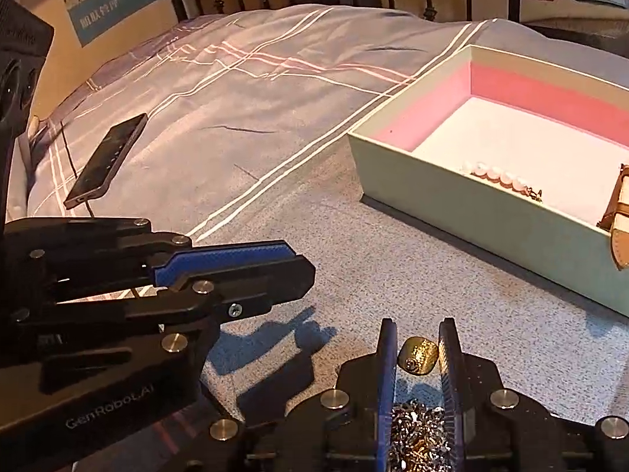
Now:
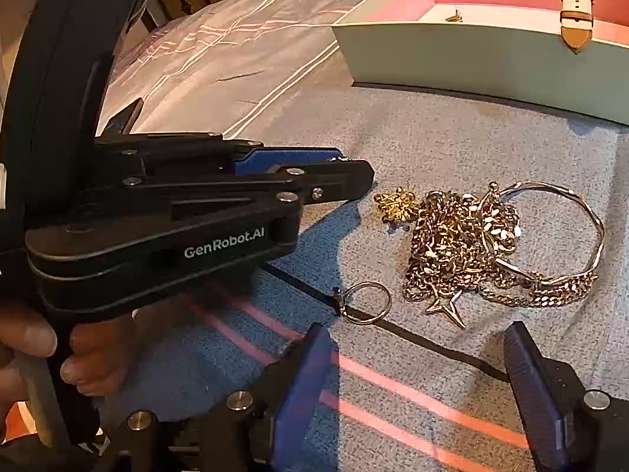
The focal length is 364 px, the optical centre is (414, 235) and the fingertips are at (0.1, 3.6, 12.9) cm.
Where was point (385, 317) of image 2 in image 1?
out of view
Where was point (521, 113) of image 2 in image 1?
[540, 297]
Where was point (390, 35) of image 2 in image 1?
[409, 169]
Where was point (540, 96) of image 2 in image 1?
[565, 281]
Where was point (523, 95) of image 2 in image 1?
[547, 274]
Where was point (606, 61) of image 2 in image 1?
out of view
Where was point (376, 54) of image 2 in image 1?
[391, 181]
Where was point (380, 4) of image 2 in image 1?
[409, 100]
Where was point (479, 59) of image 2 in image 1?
[507, 229]
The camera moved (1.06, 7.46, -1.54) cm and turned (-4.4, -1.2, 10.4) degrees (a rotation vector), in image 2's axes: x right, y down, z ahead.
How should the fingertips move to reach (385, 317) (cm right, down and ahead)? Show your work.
Same point in image 1: out of view, so can't triangulate
Depth ≈ 13.4 cm
Right of the camera = (x − centre x) × depth / focal length = (385 − 414) × 13.4 / 364 = -1.1 cm
Down from the camera = (y − centre y) × depth / focal length = (317 − 235) × 13.4 / 364 = 3.0 cm
From the fingertips = (right, down, depth) − fingertips = (-1.1, 3.0, 13.4) − (0.1, 3.6, 12.9) = (-1.2, -0.6, 0.5) cm
If I closed now, would that point be between the fingertips? maybe
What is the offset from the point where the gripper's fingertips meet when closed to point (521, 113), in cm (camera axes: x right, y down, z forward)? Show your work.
Same point in image 1: (540, 297)
Lens distortion: too large to triangulate
Depth ≈ 19.1 cm
Right of the camera ≈ 6.0 cm
Down from the camera ≈ -6.9 cm
From the fingertips = (right, down, depth) − fingertips = (6.0, -6.9, 19.1) − (0.1, 3.6, 12.9) = (5.9, -10.5, 6.2) cm
If I closed now, would that point be between the fingertips? no
